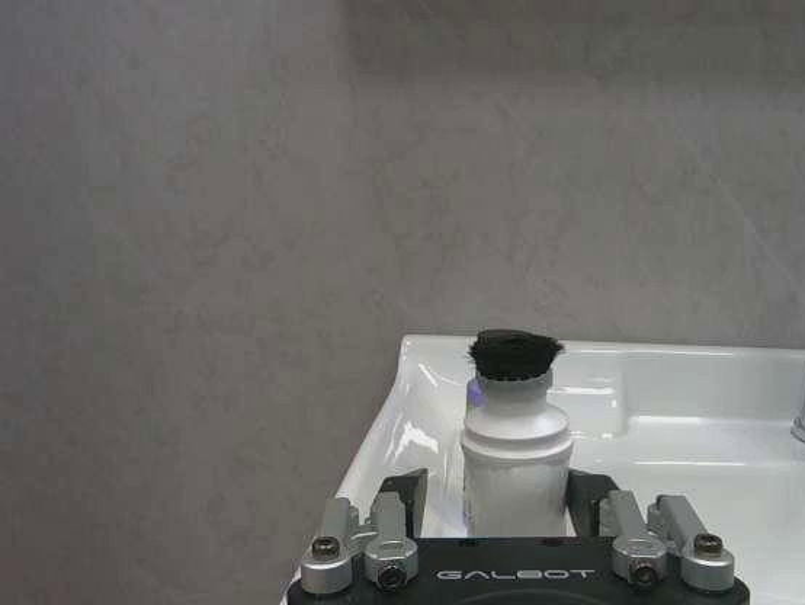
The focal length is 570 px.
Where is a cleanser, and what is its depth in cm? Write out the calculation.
Location: (513, 458)
Opposite edges: (462, 433), (570, 433)
Span in the image = 570 - 462 = 108 px
Real span ≈ 3.8 cm
Depth = focal length * real span / span in the image = 570 * 3.8 / 108 = 20.1 cm
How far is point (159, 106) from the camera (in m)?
0.528
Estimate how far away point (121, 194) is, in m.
0.548
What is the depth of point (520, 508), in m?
0.198
